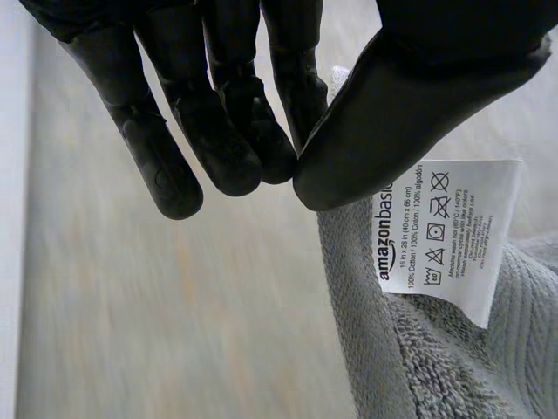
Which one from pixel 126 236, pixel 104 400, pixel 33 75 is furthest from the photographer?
pixel 33 75

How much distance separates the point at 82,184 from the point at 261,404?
1.447 feet

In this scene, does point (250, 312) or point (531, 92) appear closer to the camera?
point (250, 312)

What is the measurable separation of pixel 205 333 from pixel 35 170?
1.310 feet

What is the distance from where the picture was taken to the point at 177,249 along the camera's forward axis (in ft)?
1.725

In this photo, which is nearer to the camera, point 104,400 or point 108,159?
point 104,400

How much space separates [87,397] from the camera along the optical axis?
0.421m

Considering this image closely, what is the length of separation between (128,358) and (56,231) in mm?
231

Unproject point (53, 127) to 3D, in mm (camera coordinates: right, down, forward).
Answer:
(-406, -153, 608)

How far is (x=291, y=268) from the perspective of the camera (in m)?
0.521

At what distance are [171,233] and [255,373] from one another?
243 millimetres

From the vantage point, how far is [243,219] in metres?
0.557

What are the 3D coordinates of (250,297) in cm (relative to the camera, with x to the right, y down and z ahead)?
(-4.2, 12.3, 49.6)

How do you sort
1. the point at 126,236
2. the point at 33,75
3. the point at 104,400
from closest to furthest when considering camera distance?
the point at 104,400 < the point at 126,236 < the point at 33,75

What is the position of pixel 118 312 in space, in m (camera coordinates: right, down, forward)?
(-0.225, 0.140, 0.474)

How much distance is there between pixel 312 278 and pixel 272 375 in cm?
14.6

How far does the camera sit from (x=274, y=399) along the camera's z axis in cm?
43.3

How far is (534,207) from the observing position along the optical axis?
605 millimetres

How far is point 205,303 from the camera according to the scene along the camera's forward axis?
1.600 feet

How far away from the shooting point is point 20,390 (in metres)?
0.420

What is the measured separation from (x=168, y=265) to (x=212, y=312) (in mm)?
99

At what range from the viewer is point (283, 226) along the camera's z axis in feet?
1.823

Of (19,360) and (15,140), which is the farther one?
(15,140)
